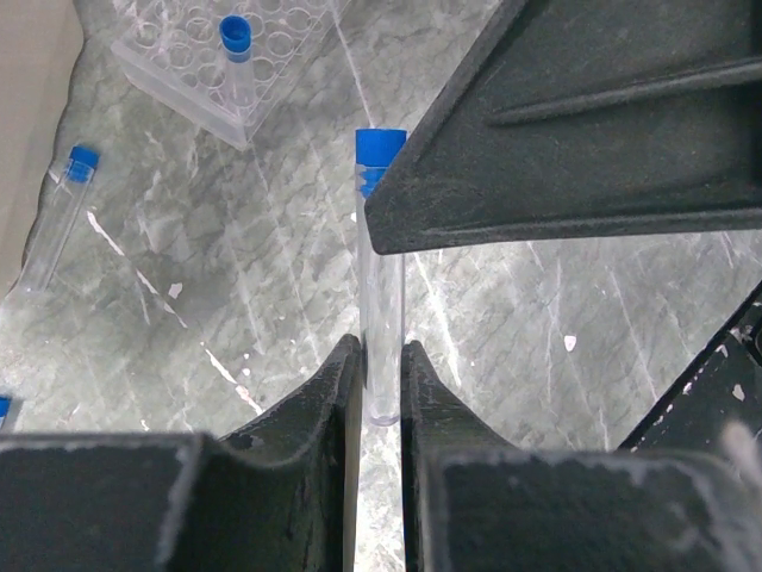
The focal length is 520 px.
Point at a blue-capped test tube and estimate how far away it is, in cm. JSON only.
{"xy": [56, 223], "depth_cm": 27.6}
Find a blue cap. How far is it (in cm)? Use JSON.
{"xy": [83, 157], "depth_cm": 27.4}
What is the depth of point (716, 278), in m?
0.369
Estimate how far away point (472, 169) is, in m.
0.101
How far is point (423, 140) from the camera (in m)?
0.100
